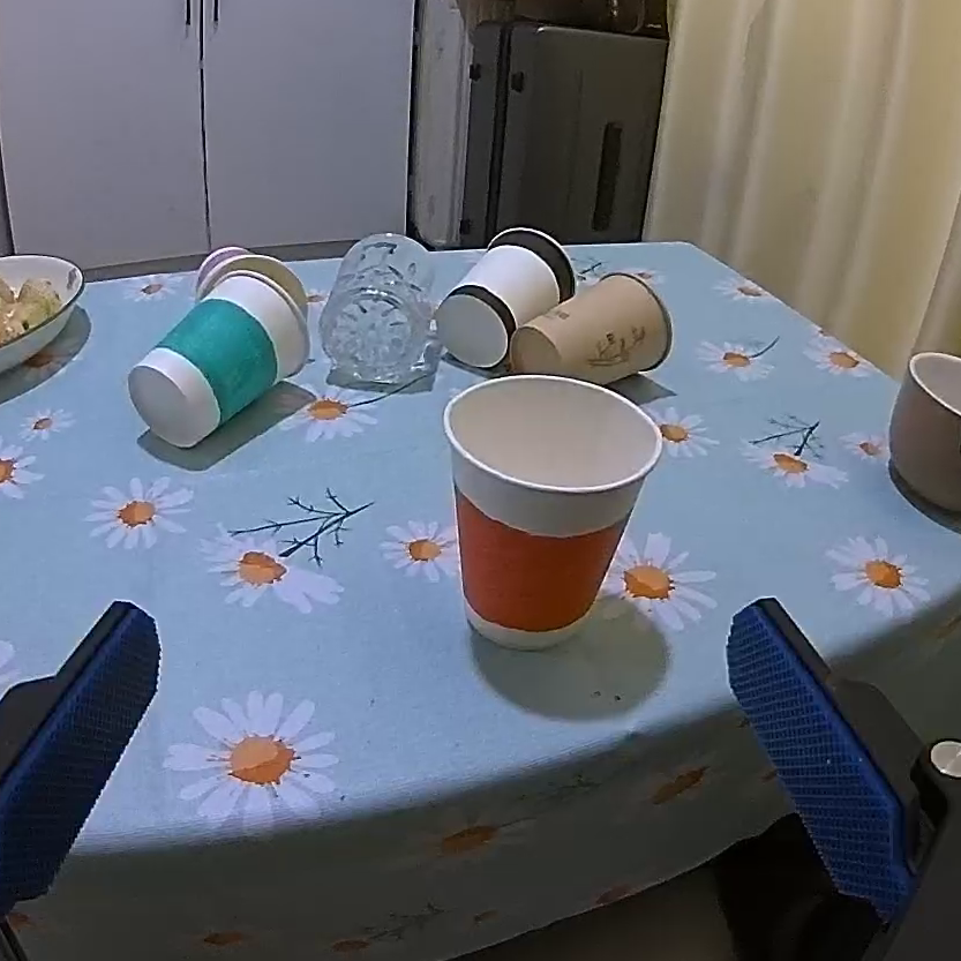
Operator: Someone told to hand over the left one of the teal-banded cup near (242, 340) and the orange-and-white paper cup near (549, 459), as seen in this photo, gives the teal-banded cup near (242, 340). Was that wrong?
Robot: No
Operator: Turned a quarter turn counterclockwise, would the teal-banded cup near (242, 340) sit above the brown paper cup near (614, 330) in the picture?
Robot: No
